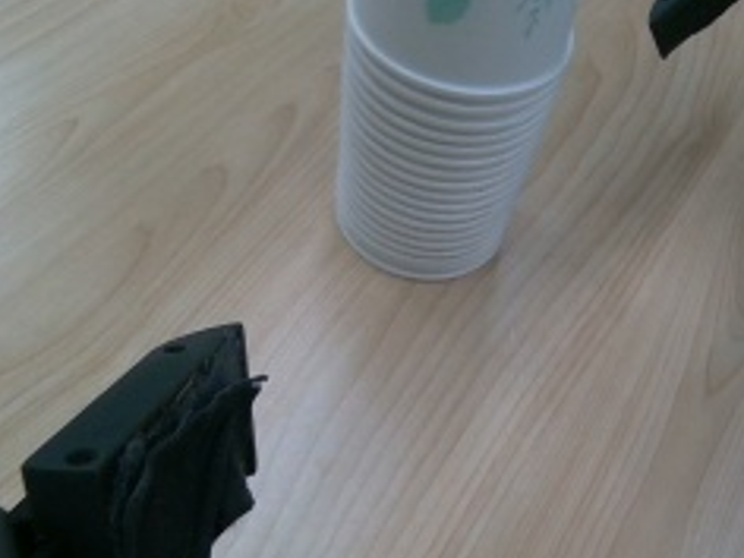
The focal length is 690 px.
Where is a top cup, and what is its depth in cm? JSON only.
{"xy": [474, 29], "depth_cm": 18.3}
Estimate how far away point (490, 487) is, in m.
0.240
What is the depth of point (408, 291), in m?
0.275
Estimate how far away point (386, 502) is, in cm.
23.1
